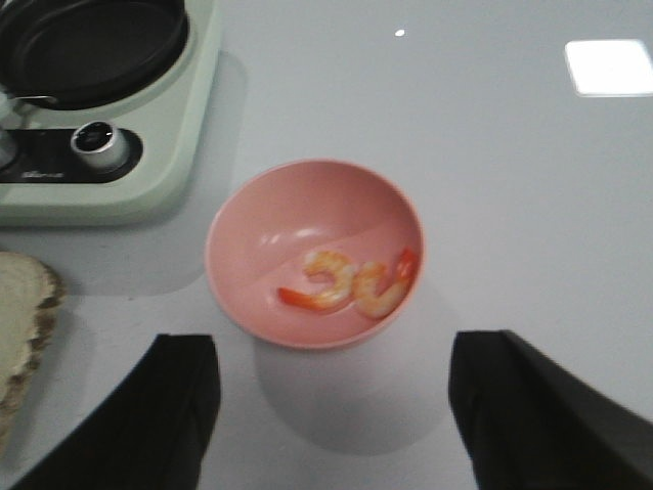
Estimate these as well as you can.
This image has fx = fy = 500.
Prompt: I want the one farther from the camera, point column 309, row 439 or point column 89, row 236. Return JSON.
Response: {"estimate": "point column 89, row 236"}

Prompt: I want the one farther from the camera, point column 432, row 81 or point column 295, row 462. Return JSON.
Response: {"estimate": "point column 432, row 81"}

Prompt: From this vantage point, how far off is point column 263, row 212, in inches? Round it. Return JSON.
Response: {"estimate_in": 13}

